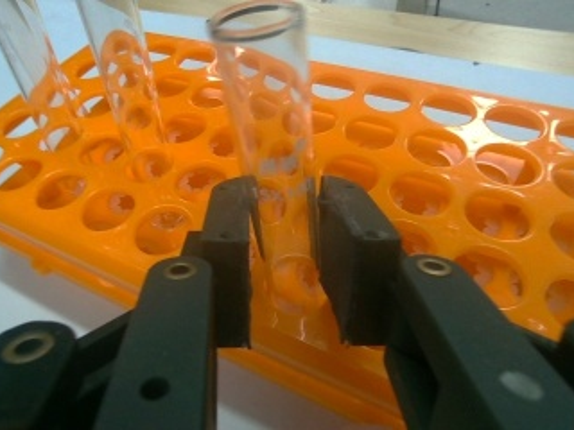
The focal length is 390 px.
Q1. closer one? pixel (144, 142) / pixel (488, 275)
A1. pixel (488, 275)

Q2. Identify the one closer to the camera: pixel (406, 346) or pixel (4, 228).
A2. pixel (406, 346)

Q3. Estimate the camera's range to pixel (382, 122). In millimetres, please. Just the number.
A3. 149

